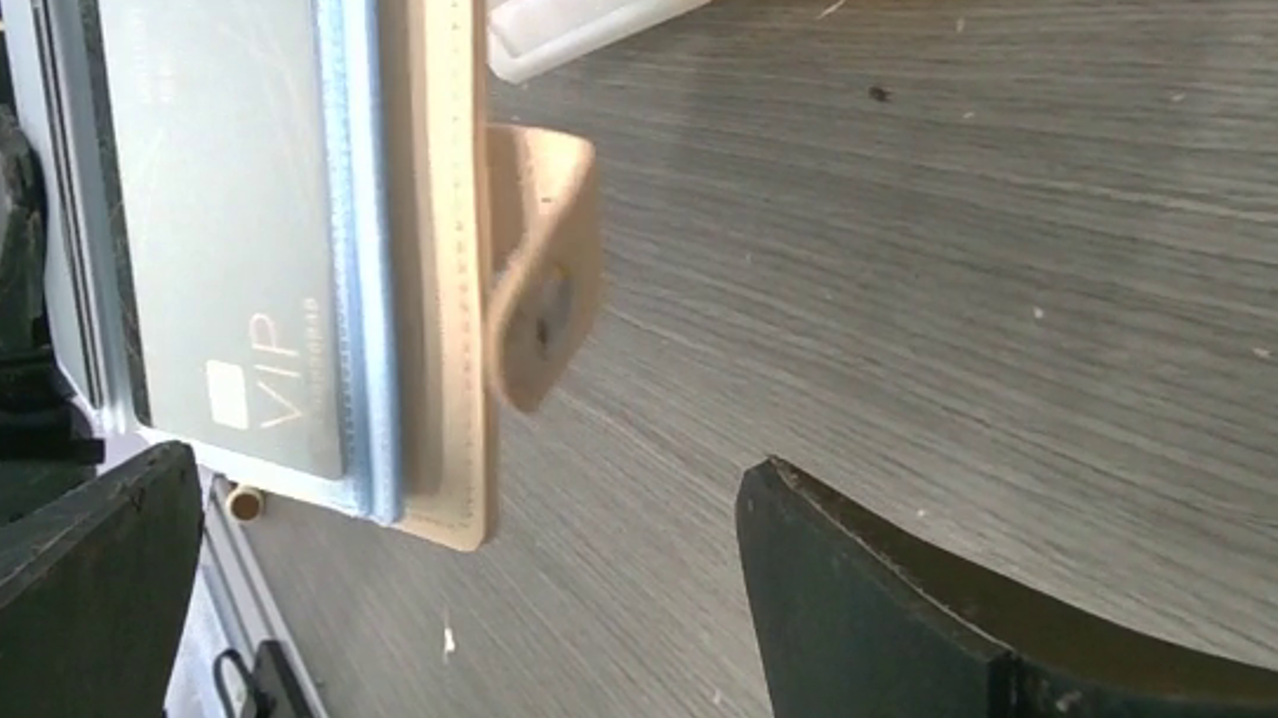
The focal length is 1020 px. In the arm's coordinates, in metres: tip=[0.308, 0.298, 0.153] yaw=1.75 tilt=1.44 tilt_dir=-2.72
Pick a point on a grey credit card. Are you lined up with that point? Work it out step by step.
Grey credit card: at (220, 191)
Where the gripper would land if lowered vertically: (467, 473)
Gap right in the image ≈ -0.009 m
Gap up in the image ≈ 0.041 m
Image right, in the arm's axes = (cos(yaw), sin(yaw)) = (cos(1.75), sin(1.75)) = (-0.178, 0.984)
Image up, in the arm's axes = (-sin(yaw), cos(yaw)) = (-0.984, -0.178)
Move = gap right * image right + gap up * image up = -0.009 * (-0.178, 0.984) + 0.041 * (-0.984, -0.178) = (-0.039, -0.016) m
Target = tip + move = (0.308, 0.298) + (-0.039, -0.016) = (0.269, 0.282) m
Length of the move = sqrt((-0.039)^2 + (-0.016)^2) = 0.042 m
Lined up (within 0.02 m)? 0.042 >= 0.02, so no
